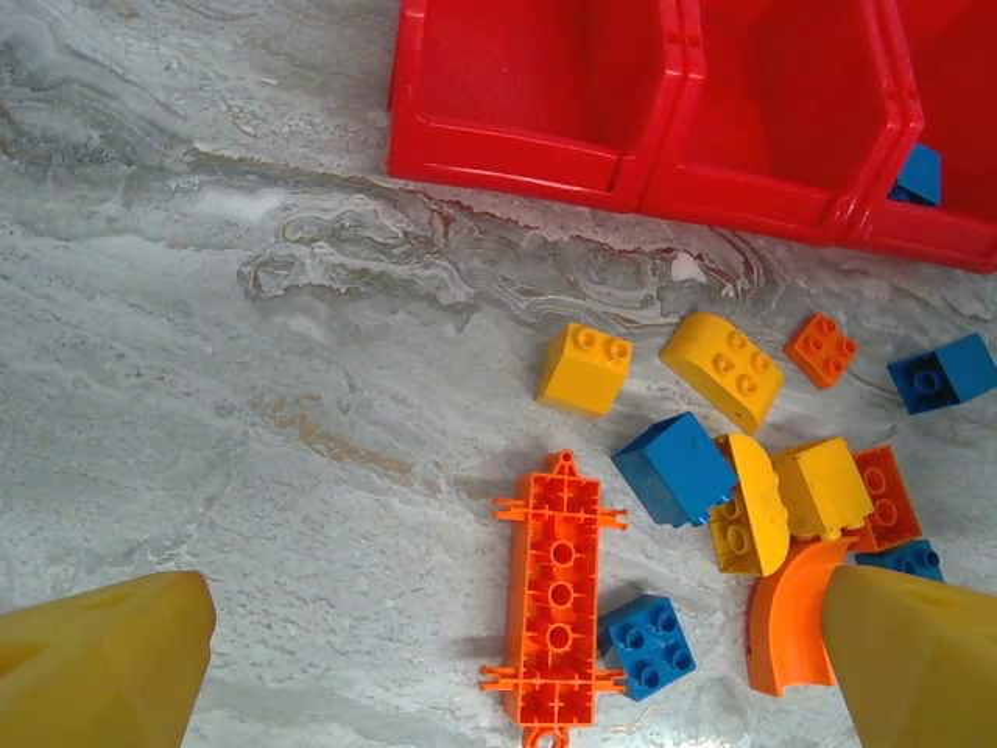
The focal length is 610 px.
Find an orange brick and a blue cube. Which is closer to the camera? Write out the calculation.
Orange brick: pixel (821, 351), depth: about 33.0 cm
Blue cube: pixel (642, 638), depth: about 25.0 cm
Comparison: 25.0 < 33.0
Closer: blue cube
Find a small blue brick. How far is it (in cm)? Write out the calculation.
Pixel: (676, 471)
Edge pixels: (641, 500), (714, 447)
Apparent size = sqrt((714 - 641)^2 + (500 - 447)^2) = 90 px
Physical size: about 4.1 cm
Depth = focal length * physical size / apparent size = 610 * 4.1 / 90 = 27.8 cm
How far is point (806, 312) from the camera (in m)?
0.35
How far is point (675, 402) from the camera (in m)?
0.31
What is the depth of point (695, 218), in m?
0.31
